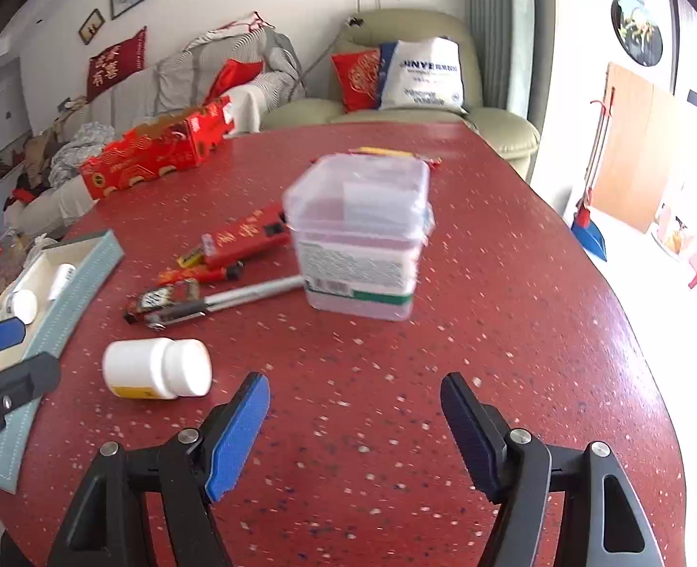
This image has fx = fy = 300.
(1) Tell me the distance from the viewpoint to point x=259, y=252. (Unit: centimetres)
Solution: 23.9 cm
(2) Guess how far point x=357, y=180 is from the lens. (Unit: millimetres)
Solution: 149 mm
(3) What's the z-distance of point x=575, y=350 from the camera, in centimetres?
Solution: 14.8 cm
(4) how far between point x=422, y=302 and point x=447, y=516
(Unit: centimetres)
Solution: 12.9 cm
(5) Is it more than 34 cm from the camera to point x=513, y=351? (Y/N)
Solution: N
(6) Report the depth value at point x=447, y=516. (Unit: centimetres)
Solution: 9.6 cm
